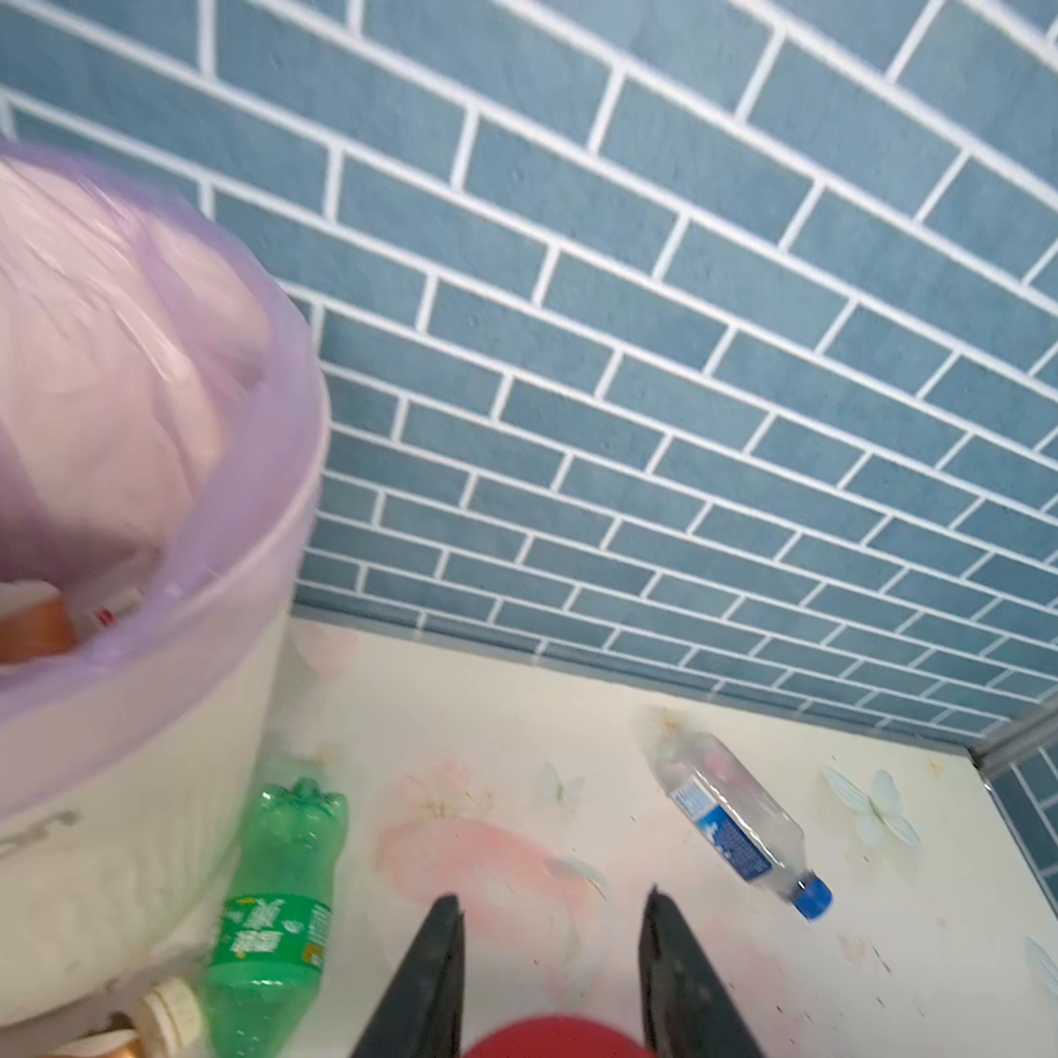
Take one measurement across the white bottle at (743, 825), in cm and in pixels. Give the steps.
Real size ≈ 6.3 cm
Opposite edges: (717, 849), (772, 799)
Apparent size = sqrt((772 - 717)^2 + (849 - 799)^2) = 74 px
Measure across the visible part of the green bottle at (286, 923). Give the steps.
Real size ≈ 5.7 cm
Opposite edges: (224, 908), (327, 934)
Apparent size = sqrt((327 - 224)^2 + (934 - 908)^2) = 106 px
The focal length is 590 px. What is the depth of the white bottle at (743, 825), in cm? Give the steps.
Depth = focal length * real size / apparent size = 590 * 6.3 / 74 = 50.2 cm
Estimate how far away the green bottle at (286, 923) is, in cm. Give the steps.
Depth = focal length * real size / apparent size = 590 * 5.7 / 106 = 31.7 cm
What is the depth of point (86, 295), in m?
0.275
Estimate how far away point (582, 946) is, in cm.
43.6
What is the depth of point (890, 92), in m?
0.303
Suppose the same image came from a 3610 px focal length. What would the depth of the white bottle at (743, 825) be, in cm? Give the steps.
Depth = focal length * real size / apparent size = 3610 * 6.3 / 74 = 307.3 cm
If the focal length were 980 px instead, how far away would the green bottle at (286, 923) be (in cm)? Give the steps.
Depth = focal length * real size / apparent size = 980 * 5.7 / 106 = 52.7 cm
